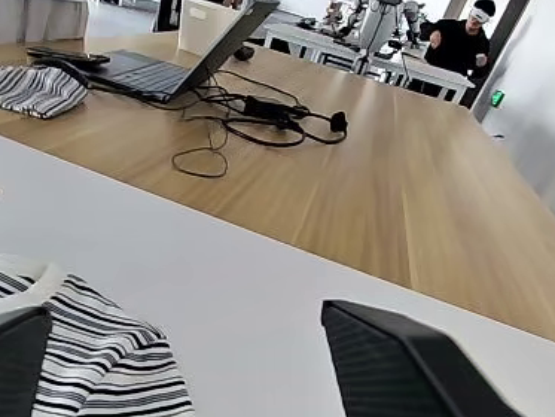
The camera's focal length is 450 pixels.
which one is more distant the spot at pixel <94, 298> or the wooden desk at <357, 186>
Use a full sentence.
Of the spot at pixel <94, 298> and the wooden desk at <357, 186>, the one farther from the camera is the wooden desk at <357, 186>.
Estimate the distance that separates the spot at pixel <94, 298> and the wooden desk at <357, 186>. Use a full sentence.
The real-world distance between the spot at pixel <94, 298> and the wooden desk at <357, 186> is approximately 47.7 cm.
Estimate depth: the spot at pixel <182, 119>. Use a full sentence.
The distance between the lens and the spot at pixel <182, 119> is 74.6 cm.
